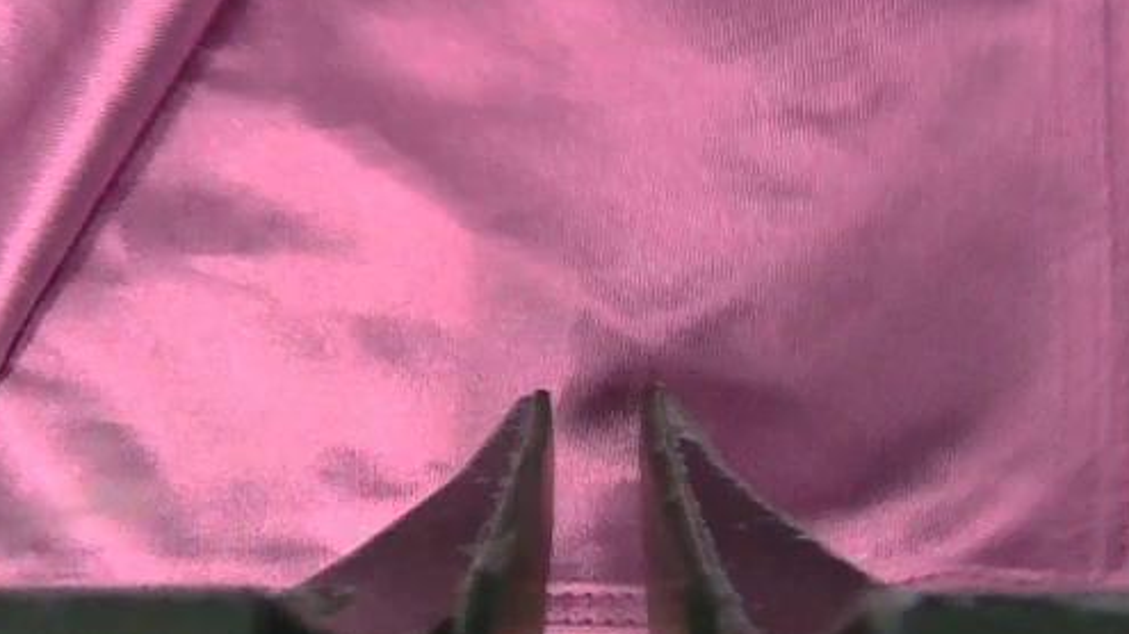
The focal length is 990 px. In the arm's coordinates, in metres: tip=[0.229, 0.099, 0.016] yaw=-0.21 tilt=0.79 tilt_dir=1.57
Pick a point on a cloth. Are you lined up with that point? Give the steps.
Cloth: at (293, 101)
Where the gripper would land, going straight down: (609, 401)
Offset right in the picture: about -0.052 m
Offset up in the picture: about 0.048 m
Picture right, in the arm's axes = (cos(yaw), sin(yaw)) = (cos(-0.21), sin(-0.21)) = (0.978, -0.208)
Picture up, in the arm's axes = (-sin(yaw), cos(yaw)) = (0.208, 0.978)
Move = offset right * picture right + offset up * picture up = -0.052 * (0.978, -0.208) + 0.048 * (0.208, 0.978) = (-0.041, 0.058) m
Target = tip + move = (0.229, 0.099) + (-0.041, 0.058) = (0.188, 0.157) m
Length of the move = sqrt((-0.041)^2 + 0.058^2) = 0.071 m
Lined up (within 0.02 m)? 0.071 >= 0.02, so no
